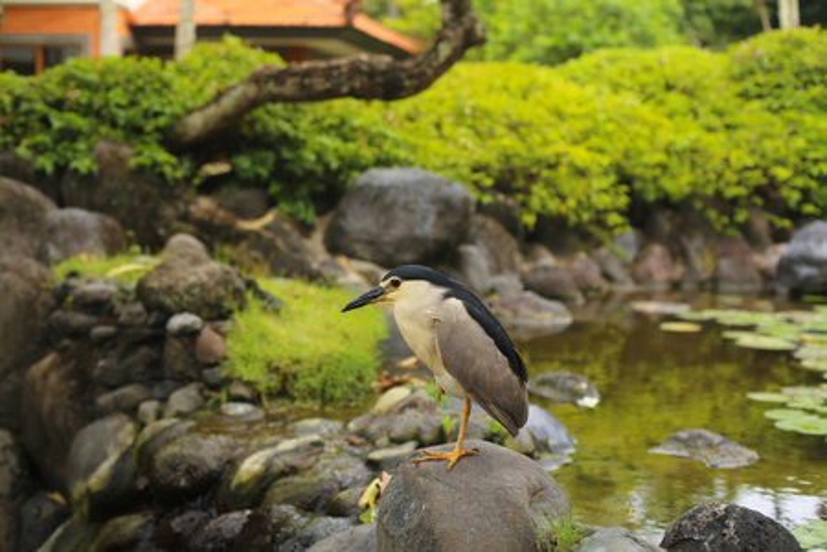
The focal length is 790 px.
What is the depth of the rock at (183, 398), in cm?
591.4
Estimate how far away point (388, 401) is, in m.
5.512
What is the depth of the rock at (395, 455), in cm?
474.6
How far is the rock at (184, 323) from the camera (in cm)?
615.6
